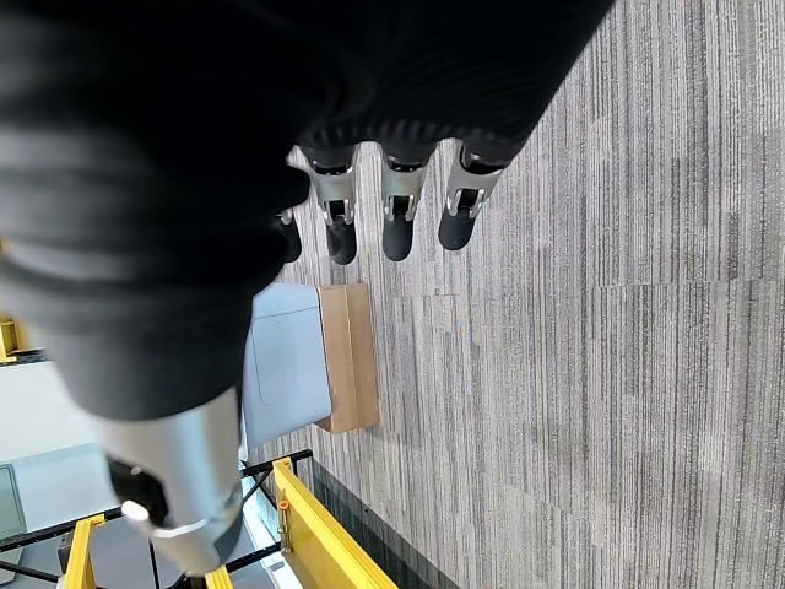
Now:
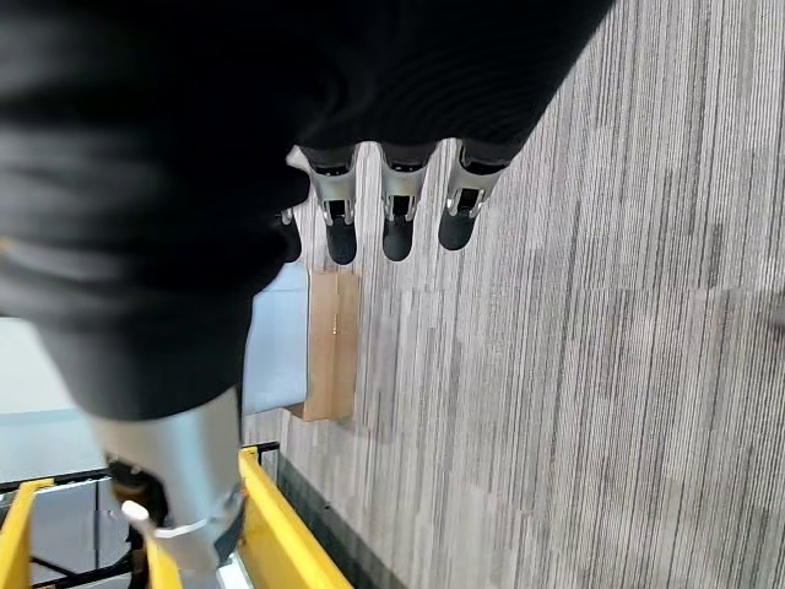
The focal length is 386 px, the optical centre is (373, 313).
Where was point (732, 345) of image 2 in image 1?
[760, 336]
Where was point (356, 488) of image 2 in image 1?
[392, 492]
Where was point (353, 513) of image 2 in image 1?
[393, 515]
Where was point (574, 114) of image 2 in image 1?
[569, 107]
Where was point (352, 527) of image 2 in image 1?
[394, 528]
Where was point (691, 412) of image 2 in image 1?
[722, 406]
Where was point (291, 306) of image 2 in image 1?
[306, 325]
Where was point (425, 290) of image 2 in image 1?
[435, 294]
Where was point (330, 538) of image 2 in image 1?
[373, 539]
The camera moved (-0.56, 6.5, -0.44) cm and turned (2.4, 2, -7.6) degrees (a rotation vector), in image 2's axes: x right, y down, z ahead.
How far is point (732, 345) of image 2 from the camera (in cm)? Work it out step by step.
Same point in image 1: (760, 336)
Lens distortion: small
With the camera's turn undone = (760, 336) rotated by (-2.4, -2, 7.6) degrees = (729, 400)
Parallax in y = 400 - 345 = 55 px
Pixels from centre = 400 - 313 = 87 px
Depth = (focal length * move down - pixels from centre * move ahead) / parallax = (386 * 6.5 - 87 * (-0.44)) / 55 = (2509 - (-38.28)) / 55 = 2547.28 / 55 = 46.3 cm
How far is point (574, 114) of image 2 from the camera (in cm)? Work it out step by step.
Same point in image 1: (569, 107)
Lens distortion: small
With the camera's turn undone = (569, 107) rotated by (-2.4, -2, 7.6) degrees = (572, 156)
Parallax in y = 156 - 114 = 42 px
Pixels from centre = 156 - 313 = -157 px
Depth = (focal length * move down - pixels from centre * move ahead) / parallax = (386 * 6.5 - (-157) * (-0.44)) / 42 = (2509 - 69.08) / 42 = 2439.92 / 42 = 58.1 cm
